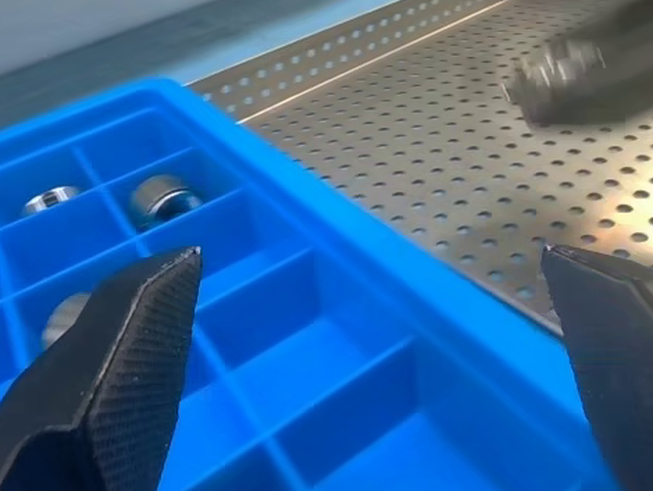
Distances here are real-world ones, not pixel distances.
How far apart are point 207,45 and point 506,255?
1.341 feet

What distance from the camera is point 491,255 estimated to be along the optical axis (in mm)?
244

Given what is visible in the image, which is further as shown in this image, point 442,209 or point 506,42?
point 506,42

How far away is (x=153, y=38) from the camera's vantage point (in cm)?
57.5

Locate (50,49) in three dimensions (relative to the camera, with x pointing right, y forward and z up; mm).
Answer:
(-297, 566, 211)

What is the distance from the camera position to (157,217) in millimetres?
257

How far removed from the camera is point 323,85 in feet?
1.376

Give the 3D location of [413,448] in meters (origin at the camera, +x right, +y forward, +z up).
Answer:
(0.027, 0.172, -0.063)

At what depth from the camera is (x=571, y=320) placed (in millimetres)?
95

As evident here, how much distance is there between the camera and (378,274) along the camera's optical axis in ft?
0.568

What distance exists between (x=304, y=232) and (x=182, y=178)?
0.102 meters

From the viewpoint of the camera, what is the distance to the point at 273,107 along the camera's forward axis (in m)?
0.404

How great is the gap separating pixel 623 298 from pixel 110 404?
0.231 ft

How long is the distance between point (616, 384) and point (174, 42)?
56.5 centimetres

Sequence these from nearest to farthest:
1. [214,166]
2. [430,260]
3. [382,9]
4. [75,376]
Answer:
[75,376] → [430,260] → [214,166] → [382,9]

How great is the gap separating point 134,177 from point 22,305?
0.281ft

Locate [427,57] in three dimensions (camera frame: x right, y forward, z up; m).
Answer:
(0.081, 0.433, 0.151)

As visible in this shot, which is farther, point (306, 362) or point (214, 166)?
point (214, 166)

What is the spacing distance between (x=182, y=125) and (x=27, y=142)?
87mm

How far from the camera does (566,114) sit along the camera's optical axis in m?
0.199

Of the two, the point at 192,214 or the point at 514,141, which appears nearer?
the point at 192,214

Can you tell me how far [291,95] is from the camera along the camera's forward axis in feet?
1.346

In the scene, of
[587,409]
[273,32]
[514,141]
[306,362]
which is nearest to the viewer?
[587,409]
